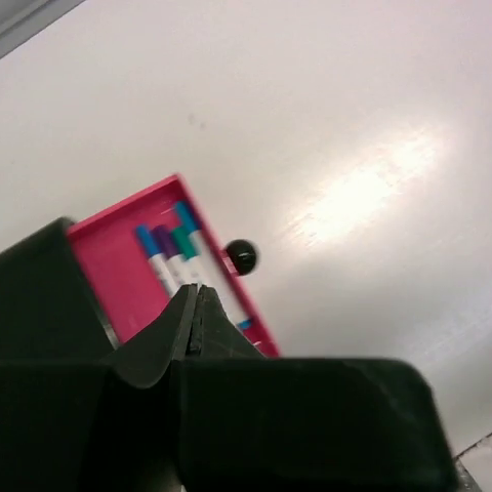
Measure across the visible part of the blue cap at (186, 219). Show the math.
Physical span ≈ 3.0 cm
Endpoints: (176, 202), (194, 231)
Apparent span = sqrt((194 - 176)^2 + (231 - 202)^2) = 34 px
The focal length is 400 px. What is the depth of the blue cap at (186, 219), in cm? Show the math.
Depth = focal length * physical span / apparent span = 400 * 3.0 / 34 = 35.3 cm
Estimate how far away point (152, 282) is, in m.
0.346
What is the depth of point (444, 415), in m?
0.428
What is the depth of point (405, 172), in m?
0.459
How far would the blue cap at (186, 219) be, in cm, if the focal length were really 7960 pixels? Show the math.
Depth = focal length * physical span / apparent span = 7960 * 3.0 / 34 = 702.4 cm
